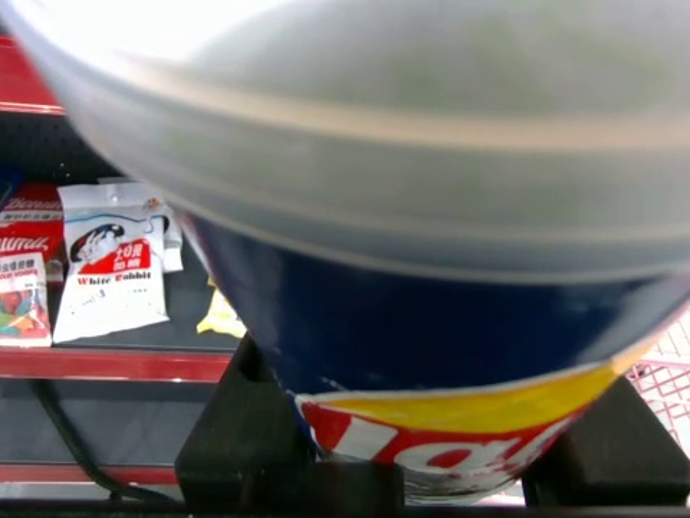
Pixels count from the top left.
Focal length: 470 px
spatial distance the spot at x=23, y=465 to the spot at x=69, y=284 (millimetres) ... 524
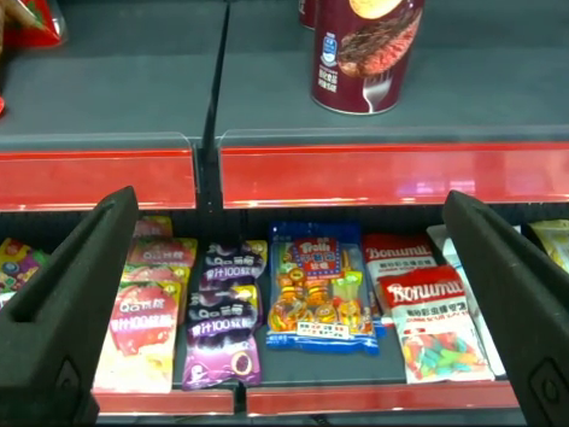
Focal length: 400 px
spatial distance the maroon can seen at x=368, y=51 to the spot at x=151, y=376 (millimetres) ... 532
